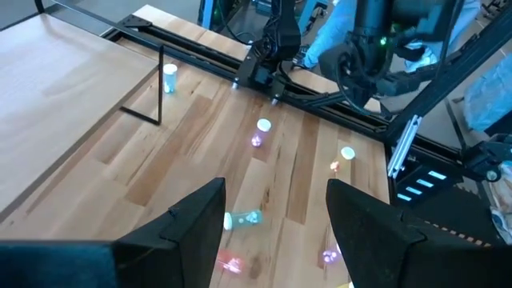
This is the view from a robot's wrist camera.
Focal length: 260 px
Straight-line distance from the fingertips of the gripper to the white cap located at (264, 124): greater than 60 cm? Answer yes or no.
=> No.
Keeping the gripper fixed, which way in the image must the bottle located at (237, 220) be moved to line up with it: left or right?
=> right
